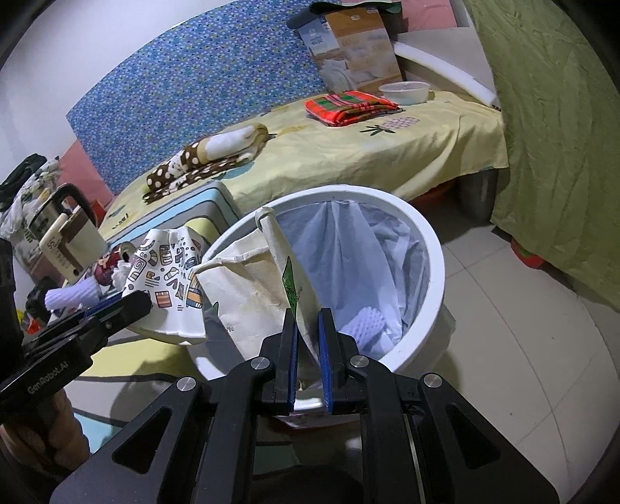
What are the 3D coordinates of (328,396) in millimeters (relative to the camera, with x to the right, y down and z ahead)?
(9, 46, 69)

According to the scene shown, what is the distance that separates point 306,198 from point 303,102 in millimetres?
1209

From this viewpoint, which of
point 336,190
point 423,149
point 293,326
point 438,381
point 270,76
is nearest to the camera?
point 438,381

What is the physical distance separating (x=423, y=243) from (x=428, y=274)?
36 mm

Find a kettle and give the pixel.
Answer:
(66, 233)

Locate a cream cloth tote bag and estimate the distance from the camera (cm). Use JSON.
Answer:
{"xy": [248, 295], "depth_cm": 12.6}

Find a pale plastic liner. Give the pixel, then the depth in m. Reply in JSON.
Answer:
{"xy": [357, 240], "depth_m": 0.282}

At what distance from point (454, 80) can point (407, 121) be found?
397mm

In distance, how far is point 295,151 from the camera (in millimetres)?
623

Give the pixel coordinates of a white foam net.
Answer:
(368, 322)

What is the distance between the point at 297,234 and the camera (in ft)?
0.988

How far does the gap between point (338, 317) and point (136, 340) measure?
25.9cm

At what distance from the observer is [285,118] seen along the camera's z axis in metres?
1.013

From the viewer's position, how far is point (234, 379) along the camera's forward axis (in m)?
0.069

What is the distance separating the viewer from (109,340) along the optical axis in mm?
219

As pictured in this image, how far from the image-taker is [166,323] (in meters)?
0.131

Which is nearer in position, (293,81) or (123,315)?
(123,315)

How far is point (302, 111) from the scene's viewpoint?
40.63 inches

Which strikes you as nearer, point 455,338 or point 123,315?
point 123,315

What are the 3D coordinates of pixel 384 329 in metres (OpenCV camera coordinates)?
(0.106, 0.093, 0.284)

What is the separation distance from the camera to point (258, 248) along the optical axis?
12.6cm
